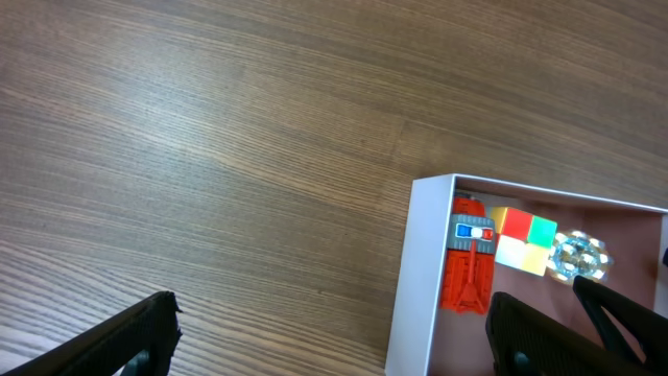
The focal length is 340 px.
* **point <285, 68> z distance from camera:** 331 mm.
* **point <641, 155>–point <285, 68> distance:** 390 mm.
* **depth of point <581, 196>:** 260 mm.
